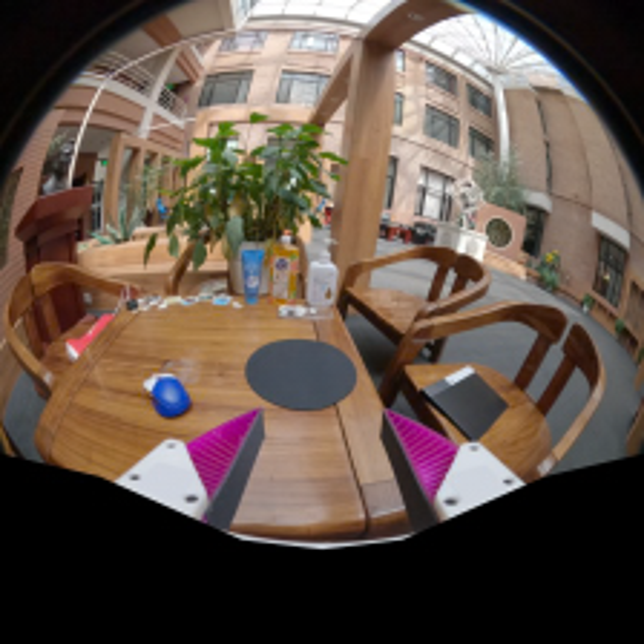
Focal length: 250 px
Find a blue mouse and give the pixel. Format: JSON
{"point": [171, 395]}
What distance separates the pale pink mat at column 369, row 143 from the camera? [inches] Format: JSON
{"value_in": null}
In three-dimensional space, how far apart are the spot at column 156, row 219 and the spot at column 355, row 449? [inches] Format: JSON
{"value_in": 262.9}
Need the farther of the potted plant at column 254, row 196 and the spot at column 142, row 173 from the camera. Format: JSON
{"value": "spot at column 142, row 173"}
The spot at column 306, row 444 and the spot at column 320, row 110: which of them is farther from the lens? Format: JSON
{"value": "spot at column 320, row 110"}
